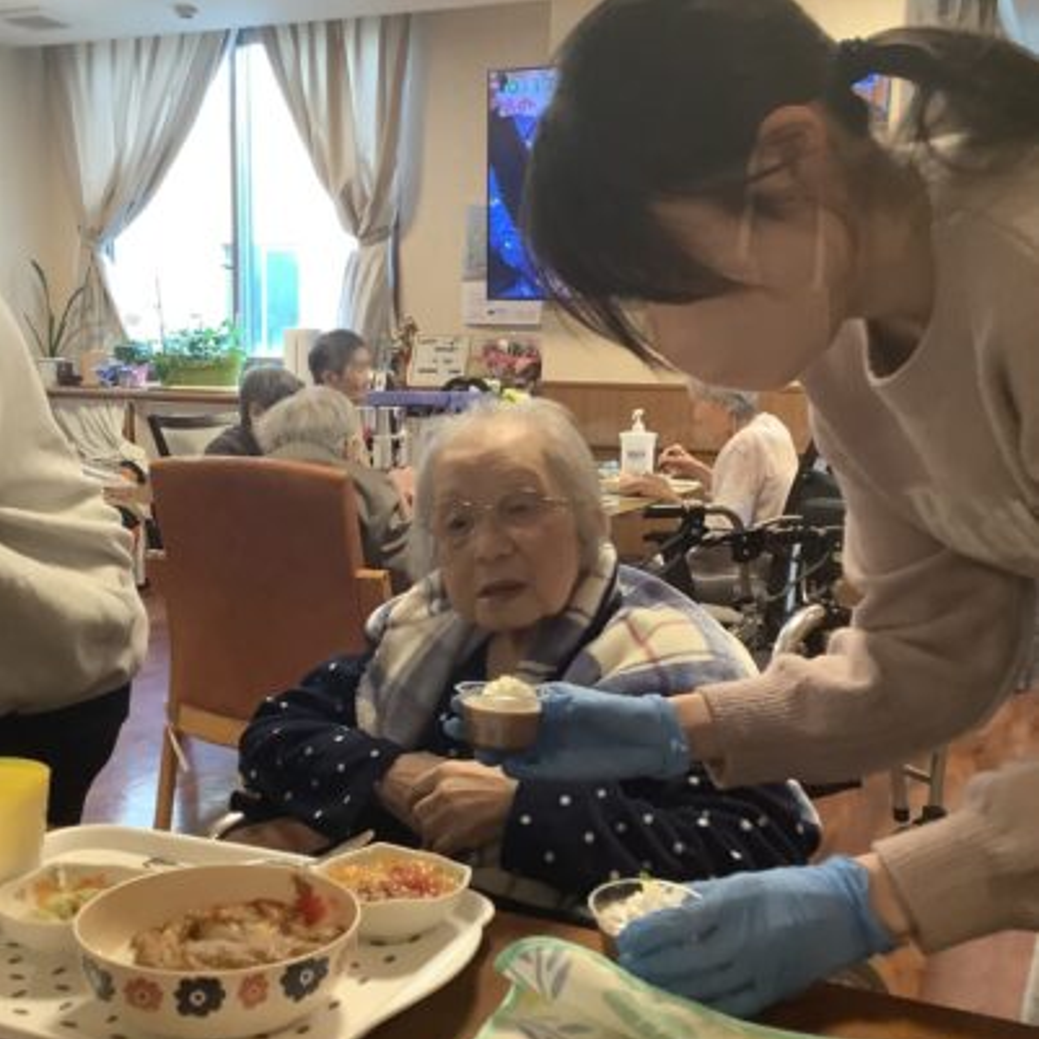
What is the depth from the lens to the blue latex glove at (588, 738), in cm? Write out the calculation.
Edges: (458, 734), (685, 732)
Real size across the view ≈ 16.0 cm
Size in pixels = sqrt((685 - 458)^2 + (734 - 732)^2) = 227 px
Focal length ≈ 1390 px
Depth = focal length * real size / size in pixels = 1390 * 16.0 / 227 = 98.0 cm
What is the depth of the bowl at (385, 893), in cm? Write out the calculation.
Edges: (317, 868), (470, 868)
Real size across the view ≈ 9.4 cm
Size in pixels = 470 - 317 = 153 px
Depth = focal length * real size / size in pixels = 1390 * 9.4 / 153 = 85.4 cm
